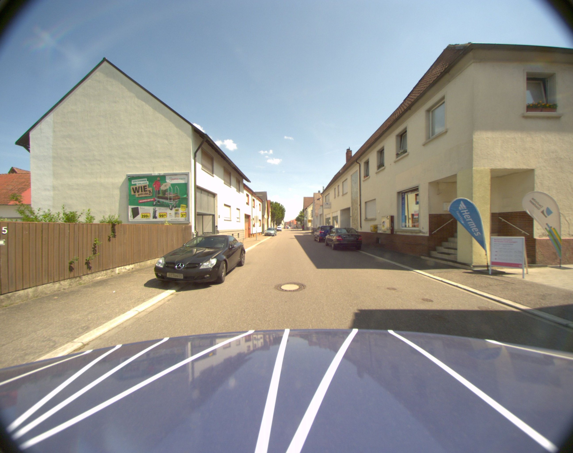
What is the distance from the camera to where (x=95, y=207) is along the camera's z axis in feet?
38.5

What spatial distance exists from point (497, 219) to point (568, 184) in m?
1.92

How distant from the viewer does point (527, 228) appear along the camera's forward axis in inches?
264

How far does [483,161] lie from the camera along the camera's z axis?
21.1ft

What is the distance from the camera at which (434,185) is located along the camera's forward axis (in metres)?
8.43

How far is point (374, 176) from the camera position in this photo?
545 inches

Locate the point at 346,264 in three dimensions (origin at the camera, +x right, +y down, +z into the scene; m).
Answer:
(2.58, 1.54, 8.75)

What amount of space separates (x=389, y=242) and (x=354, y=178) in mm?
8678

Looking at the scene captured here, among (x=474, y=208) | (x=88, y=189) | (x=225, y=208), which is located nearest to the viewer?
(x=474, y=208)

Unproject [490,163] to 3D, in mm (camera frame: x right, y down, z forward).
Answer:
(6475, -2074, 6418)

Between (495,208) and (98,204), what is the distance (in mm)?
19379

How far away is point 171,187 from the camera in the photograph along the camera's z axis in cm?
1127

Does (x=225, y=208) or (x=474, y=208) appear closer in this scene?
(x=474, y=208)

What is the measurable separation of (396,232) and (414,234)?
149cm

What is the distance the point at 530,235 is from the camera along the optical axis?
6.64 m

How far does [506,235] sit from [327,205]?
21.0m

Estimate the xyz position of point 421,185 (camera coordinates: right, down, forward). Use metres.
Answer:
(5.95, -1.92, 8.98)

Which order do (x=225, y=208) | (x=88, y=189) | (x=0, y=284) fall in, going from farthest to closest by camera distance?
(x=225, y=208), (x=88, y=189), (x=0, y=284)

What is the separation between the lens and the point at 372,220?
46.2 feet

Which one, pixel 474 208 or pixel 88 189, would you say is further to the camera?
pixel 88 189

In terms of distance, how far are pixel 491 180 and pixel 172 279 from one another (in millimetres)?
9734

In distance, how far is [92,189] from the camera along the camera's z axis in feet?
38.4

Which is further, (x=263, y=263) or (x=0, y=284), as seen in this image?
(x=263, y=263)
